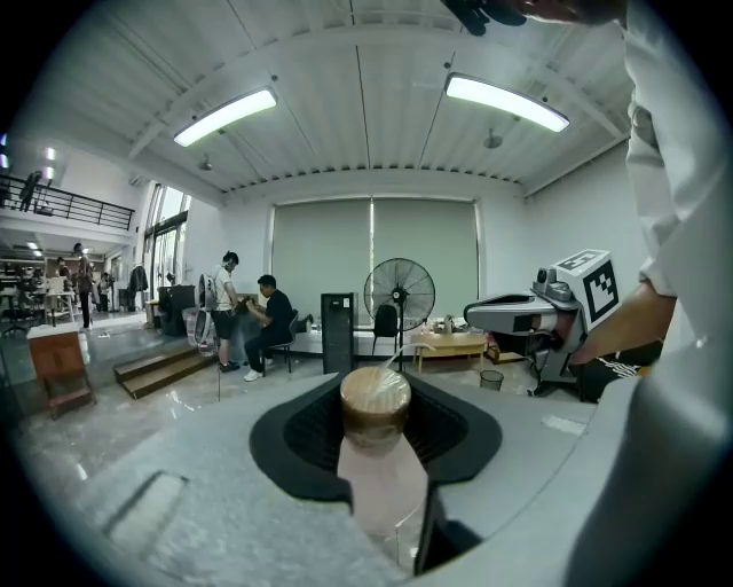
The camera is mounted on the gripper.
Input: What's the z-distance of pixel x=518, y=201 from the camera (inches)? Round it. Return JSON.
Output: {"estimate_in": 89}
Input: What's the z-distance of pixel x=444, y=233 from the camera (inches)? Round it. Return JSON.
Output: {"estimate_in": 101}
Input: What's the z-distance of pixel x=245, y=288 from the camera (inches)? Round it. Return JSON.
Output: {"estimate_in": 100}
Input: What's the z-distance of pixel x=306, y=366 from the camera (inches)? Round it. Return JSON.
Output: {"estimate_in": 88}
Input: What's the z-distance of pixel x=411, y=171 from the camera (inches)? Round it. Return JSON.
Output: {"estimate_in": 90}
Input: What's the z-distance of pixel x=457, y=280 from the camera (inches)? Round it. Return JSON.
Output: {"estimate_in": 102}
